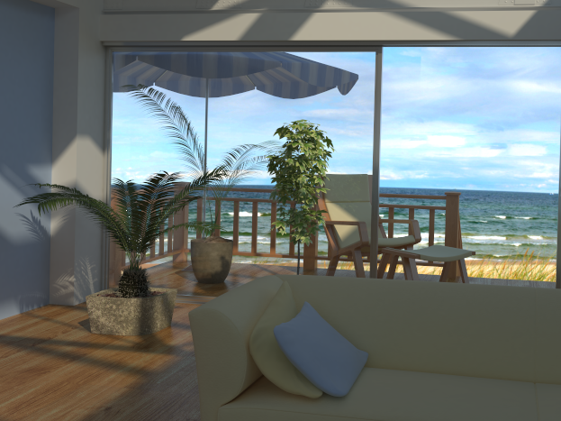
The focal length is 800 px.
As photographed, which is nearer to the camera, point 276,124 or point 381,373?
point 381,373

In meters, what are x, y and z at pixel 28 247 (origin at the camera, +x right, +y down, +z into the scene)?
(-1.79, 0.26, 5.86)

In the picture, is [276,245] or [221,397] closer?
[221,397]

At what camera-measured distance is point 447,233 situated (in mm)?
7602

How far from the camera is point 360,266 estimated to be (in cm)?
590

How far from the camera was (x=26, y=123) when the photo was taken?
574 centimetres

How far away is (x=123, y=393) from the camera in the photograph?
4014 mm

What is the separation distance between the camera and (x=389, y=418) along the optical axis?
2668 millimetres

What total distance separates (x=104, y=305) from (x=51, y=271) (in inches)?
44.9

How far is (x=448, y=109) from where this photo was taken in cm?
1197

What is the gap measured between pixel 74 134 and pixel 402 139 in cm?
697

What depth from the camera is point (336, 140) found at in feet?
19.3

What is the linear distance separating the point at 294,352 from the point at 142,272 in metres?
2.69

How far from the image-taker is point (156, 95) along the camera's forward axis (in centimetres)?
626

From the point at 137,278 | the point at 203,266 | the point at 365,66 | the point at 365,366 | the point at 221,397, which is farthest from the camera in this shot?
the point at 203,266

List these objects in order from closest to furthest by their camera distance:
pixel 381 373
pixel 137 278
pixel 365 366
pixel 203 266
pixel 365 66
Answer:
1. pixel 381 373
2. pixel 365 366
3. pixel 137 278
4. pixel 365 66
5. pixel 203 266

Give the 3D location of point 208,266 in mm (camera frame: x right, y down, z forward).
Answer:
(-550, 426, 6238)

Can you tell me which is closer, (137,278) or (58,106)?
(137,278)

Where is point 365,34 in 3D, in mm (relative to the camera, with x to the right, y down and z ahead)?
(606, -1260, 5645)

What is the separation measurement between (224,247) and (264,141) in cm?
87

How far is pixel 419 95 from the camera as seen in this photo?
39.4 feet

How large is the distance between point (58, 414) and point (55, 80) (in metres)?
3.05

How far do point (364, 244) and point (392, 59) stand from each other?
6727 mm
